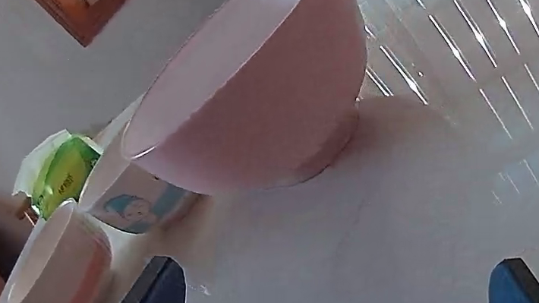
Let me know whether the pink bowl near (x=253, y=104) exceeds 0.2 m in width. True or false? false
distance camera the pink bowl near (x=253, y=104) around 7 in
